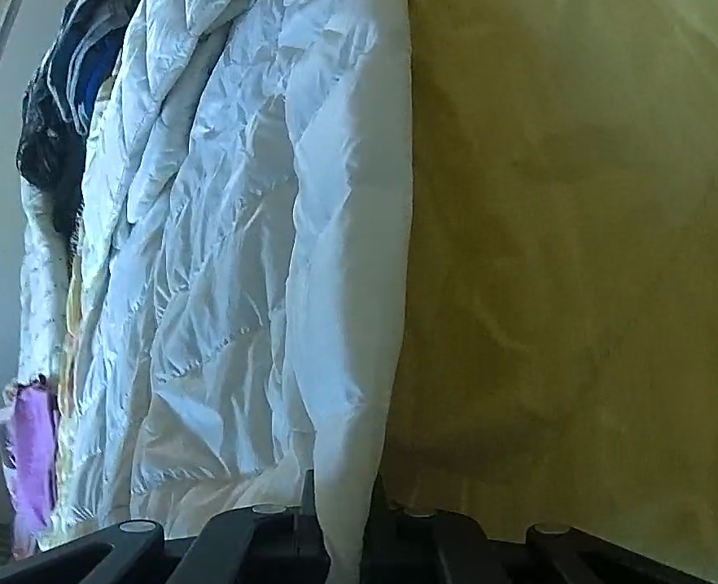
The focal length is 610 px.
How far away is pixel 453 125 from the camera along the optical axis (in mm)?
210

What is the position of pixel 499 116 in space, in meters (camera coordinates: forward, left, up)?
(0.193, -0.047, 0.059)

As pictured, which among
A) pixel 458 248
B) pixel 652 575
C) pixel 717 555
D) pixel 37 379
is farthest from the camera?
pixel 37 379

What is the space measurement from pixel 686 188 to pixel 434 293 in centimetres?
9.0

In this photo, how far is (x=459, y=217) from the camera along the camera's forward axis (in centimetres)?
19.9

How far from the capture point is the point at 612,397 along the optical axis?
0.143 meters

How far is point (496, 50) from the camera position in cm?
20.0

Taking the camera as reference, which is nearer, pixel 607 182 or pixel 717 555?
pixel 717 555

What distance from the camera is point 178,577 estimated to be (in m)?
0.070

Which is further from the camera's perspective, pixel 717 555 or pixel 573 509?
pixel 573 509

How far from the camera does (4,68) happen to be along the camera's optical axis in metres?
1.998

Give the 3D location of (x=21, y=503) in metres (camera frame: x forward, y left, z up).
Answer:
(1.114, 0.734, -0.448)

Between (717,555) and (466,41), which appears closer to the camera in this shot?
(717,555)

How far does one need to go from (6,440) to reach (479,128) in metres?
1.346

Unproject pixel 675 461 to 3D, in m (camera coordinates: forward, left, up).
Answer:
(0.124, -0.074, -0.038)

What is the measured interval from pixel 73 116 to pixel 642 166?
1.092 meters

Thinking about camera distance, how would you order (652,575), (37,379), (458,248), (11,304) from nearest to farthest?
(652,575) → (458,248) → (37,379) → (11,304)

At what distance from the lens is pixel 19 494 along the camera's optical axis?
109.3 cm

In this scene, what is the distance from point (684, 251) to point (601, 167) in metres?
0.036

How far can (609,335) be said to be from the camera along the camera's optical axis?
0.147 metres

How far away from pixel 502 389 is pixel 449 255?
5.0 centimetres

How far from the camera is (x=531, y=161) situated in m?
0.179

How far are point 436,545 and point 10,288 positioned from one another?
2.454 metres
